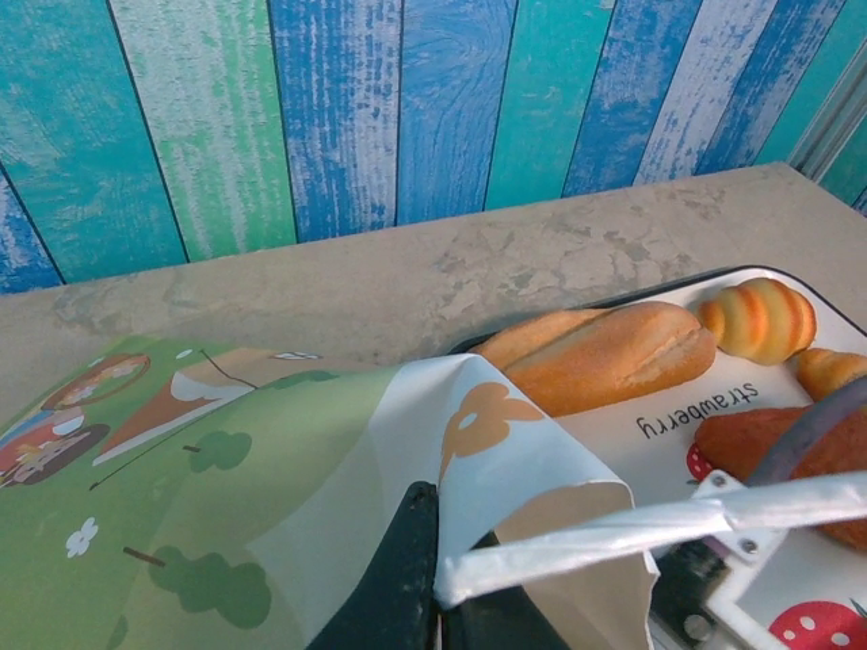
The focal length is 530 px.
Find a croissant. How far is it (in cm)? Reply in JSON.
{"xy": [760, 318], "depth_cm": 39.3}
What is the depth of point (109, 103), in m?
0.353
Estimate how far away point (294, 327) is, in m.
0.400
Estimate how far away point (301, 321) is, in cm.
40.4
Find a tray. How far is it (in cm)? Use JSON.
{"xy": [810, 589], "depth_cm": 29.8}
